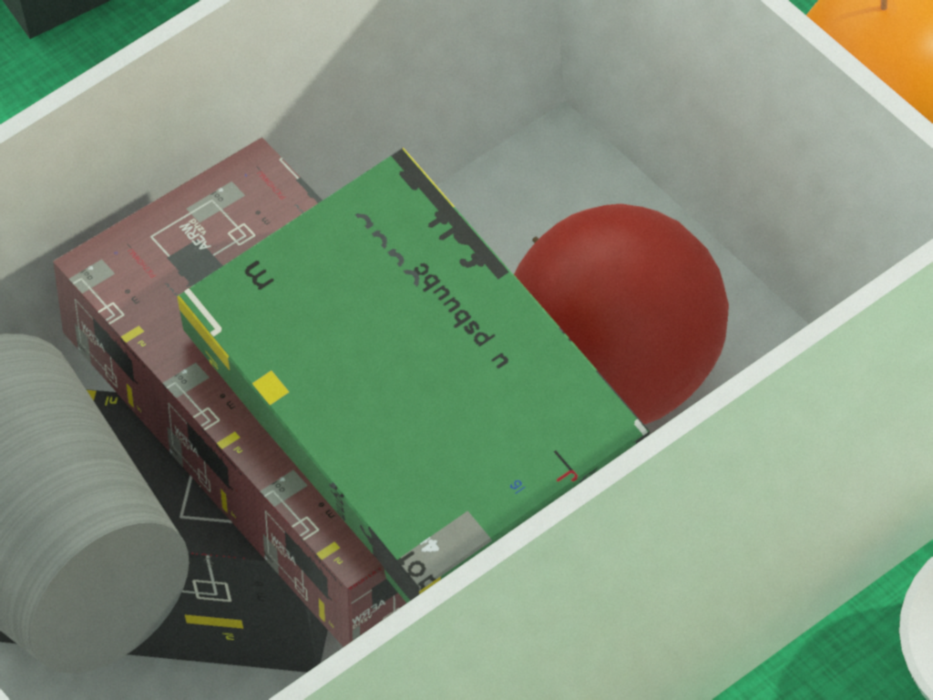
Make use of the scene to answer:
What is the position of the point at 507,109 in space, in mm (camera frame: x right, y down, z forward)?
(16, -95, 1563)

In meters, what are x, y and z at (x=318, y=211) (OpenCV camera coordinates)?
(-0.051, -0.048, 1.365)

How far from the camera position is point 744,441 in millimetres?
1307

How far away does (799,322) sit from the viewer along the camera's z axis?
1509 millimetres

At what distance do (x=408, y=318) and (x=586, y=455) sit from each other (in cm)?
8.0

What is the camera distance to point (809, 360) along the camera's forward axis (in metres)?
1.30

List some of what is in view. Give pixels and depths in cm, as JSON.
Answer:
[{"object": "cup", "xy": [75, 521], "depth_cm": 129.0}]

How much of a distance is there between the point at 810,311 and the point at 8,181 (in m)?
0.32

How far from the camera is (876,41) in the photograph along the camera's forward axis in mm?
1511

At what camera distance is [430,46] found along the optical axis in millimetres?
1502

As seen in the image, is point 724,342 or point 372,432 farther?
point 724,342

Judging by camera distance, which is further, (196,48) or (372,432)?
(196,48)

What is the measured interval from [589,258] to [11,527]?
0.25 metres

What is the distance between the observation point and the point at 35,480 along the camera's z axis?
4.265 ft

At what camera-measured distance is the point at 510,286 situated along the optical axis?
1.35 meters

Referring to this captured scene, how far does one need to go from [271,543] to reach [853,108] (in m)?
0.25

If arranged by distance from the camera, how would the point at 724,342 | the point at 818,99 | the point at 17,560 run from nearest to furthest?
the point at 17,560 < the point at 818,99 < the point at 724,342

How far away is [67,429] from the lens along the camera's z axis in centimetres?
131.7
